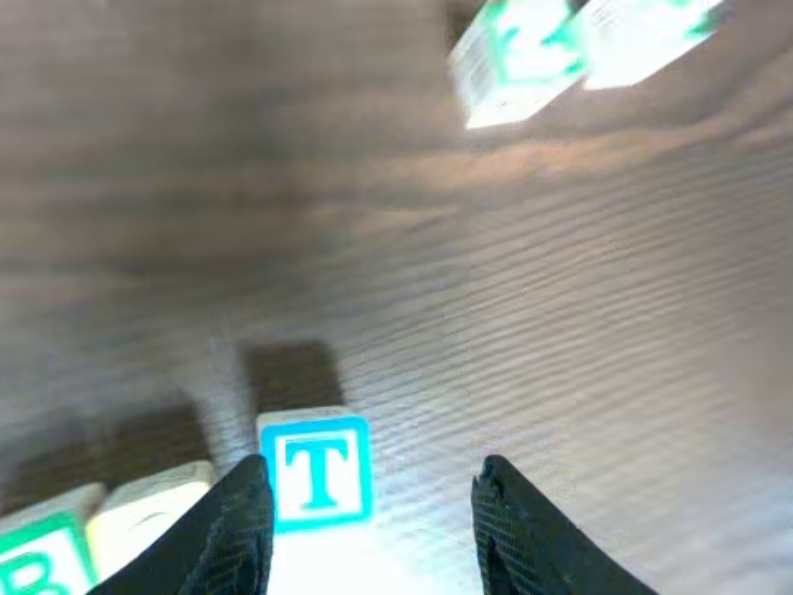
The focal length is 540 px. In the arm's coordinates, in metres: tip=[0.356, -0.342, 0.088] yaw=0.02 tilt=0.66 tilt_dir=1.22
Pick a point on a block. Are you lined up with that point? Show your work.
Block: pixel (154, 501)
Where the gripper would land, going straight down: (313, 449)
Gap right in the picture ≈ -0.041 m
Gap up in the picture ≈ -0.012 m
Picture right, in the arm's axes = (cos(yaw), sin(yaw)) = (cos(0.02), sin(0.02)) = (1.000, 0.020)
Picture up, in the arm's axes = (-sin(yaw), cos(yaw)) = (-0.020, 1.000)
Move = gap right × picture right + gap up × picture up = -0.041 × (1.000, 0.020) + (-0.012) × (-0.020, 1.000) = (-0.041, -0.013) m
Goal = tip + move = (0.356, -0.342) + (-0.041, -0.013) = (0.315, -0.355) m
Length of the move = √((-0.041)² + (-0.013)²) = 0.043 m
Lined up (within 0.02 m)? 0.043 ≥ 0.02, so no
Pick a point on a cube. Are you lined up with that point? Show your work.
Cube: pixel (517, 57)
Where the gripper would land, going straight down: (313, 449)
Gap right in the picture ≈ 0.065 m
Gap up in the picture ≈ 0.126 m
Picture right, in the arm's axes = (cos(yaw), sin(yaw)) = (cos(0.02), sin(0.02)) = (1.000, 0.020)
Picture up, in the arm's axes = (-sin(yaw), cos(yaw)) = (-0.020, 1.000)
Move = gap right × picture right + gap up × picture up = 0.065 × (1.000, 0.020) + 0.126 × (-0.020, 1.000) = (0.062, 0.127) m
Goal = tip + move = (0.356, -0.342) + (0.062, 0.127) = (0.418, -0.215) m
Length of the move = √(0.062² + 0.127²) = 0.141 m
Lined up (within 0.02 m)? 0.141 ≥ 0.02, so no
